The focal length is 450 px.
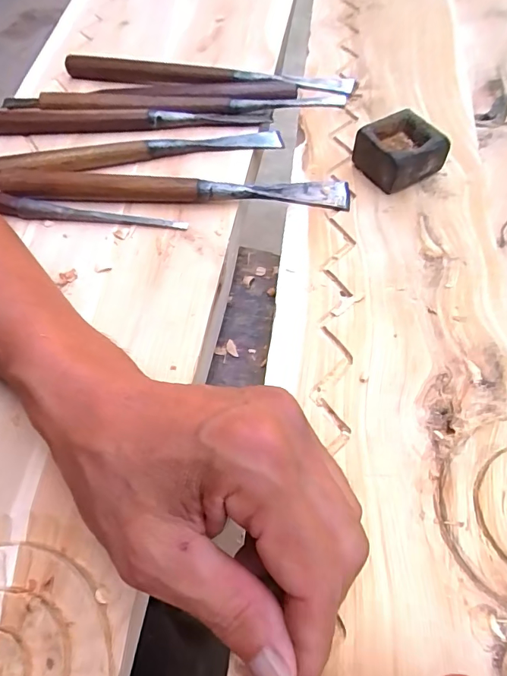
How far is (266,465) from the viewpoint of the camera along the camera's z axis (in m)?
0.146

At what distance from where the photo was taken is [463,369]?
0.244 m

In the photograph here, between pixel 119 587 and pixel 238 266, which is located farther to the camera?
pixel 238 266

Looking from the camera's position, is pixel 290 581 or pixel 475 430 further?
pixel 475 430

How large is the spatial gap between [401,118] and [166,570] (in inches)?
12.43

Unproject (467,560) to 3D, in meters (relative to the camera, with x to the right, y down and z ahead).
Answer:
(0.095, 0.099, 0.198)

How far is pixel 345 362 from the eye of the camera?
251 millimetres

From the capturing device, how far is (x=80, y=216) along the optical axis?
318mm

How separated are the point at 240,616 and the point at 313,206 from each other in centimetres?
24.9

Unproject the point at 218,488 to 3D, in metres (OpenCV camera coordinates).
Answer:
(-0.011, 0.050, 0.147)

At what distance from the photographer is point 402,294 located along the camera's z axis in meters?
0.272

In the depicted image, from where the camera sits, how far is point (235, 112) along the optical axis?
0.373 m

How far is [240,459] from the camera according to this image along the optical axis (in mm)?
146

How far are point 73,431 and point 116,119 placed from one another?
11.54 inches

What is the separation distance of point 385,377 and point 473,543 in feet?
0.285

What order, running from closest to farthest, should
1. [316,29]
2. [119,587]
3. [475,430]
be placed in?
[119,587] < [475,430] < [316,29]

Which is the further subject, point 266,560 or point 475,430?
point 475,430

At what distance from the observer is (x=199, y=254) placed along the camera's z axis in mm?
301

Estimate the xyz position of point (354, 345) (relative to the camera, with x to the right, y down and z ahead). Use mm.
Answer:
(58, 5, 256)

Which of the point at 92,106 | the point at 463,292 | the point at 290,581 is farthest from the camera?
the point at 92,106

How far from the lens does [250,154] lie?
368 mm

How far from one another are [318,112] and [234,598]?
0.358m

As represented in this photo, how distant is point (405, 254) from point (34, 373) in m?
0.226
